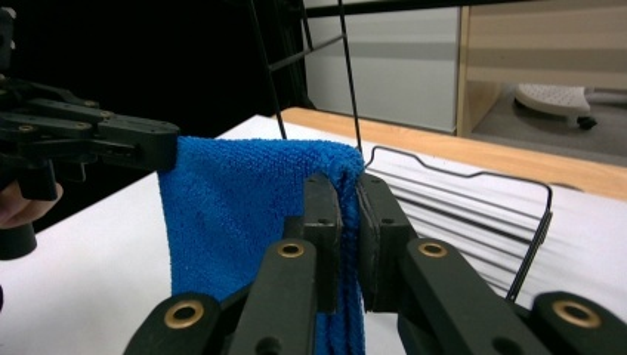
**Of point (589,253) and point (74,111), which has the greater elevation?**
point (74,111)

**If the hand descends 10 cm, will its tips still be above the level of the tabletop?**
Yes.

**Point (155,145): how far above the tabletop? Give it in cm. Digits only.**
18.8

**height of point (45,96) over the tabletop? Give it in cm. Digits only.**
21.8

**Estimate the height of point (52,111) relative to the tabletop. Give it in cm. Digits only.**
21.2

